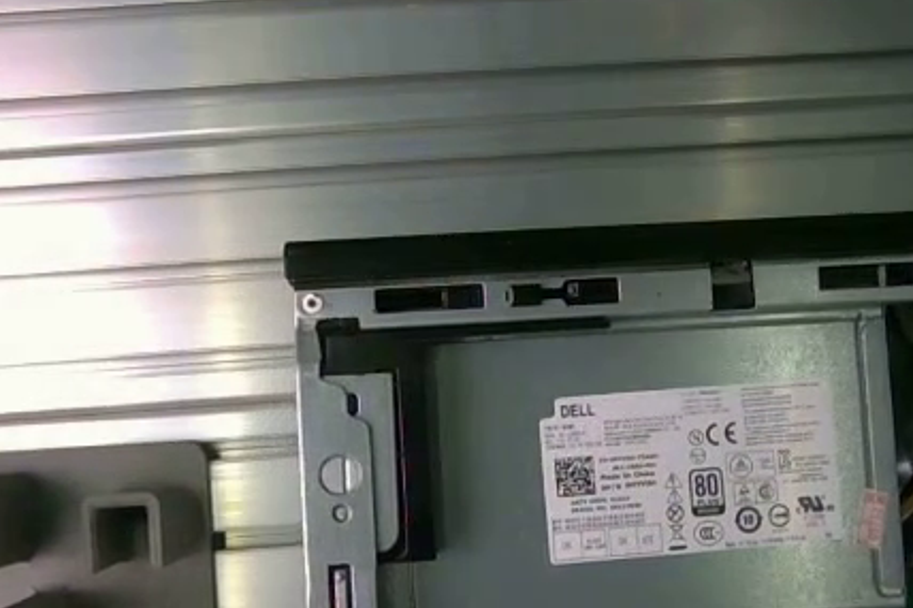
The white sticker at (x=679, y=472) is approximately 4 centimeters in width.
